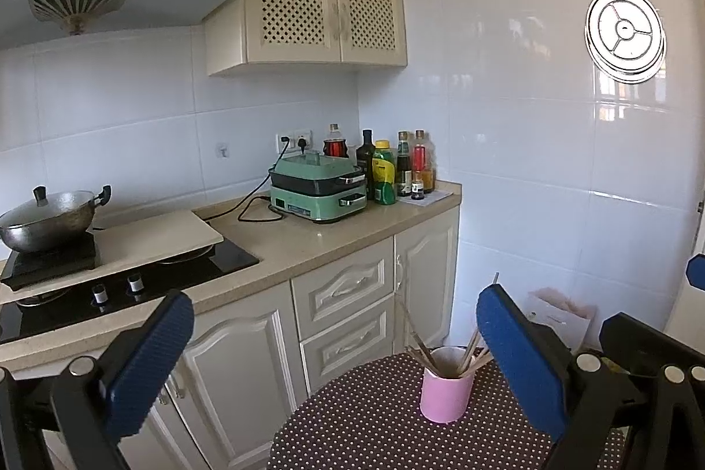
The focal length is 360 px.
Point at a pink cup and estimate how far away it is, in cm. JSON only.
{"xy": [443, 400], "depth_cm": 45.3}
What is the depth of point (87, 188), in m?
0.999
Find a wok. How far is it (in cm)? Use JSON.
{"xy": [45, 222], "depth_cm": 63.9}
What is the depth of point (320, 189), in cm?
112.6
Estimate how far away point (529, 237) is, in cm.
117.7
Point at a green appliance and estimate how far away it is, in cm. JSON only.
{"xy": [321, 189], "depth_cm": 112.6}
